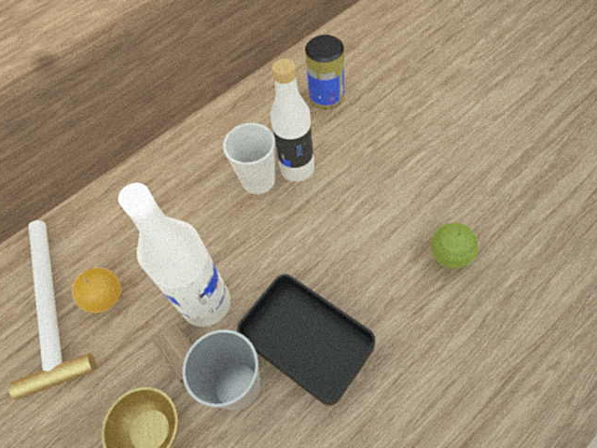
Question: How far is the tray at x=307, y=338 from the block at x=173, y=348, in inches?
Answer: About 7.4 in

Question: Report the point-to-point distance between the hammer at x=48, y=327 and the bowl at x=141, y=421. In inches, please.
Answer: About 7.9 in

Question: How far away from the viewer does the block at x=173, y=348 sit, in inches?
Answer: About 27.6 in

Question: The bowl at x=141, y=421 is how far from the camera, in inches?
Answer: About 27.0 in

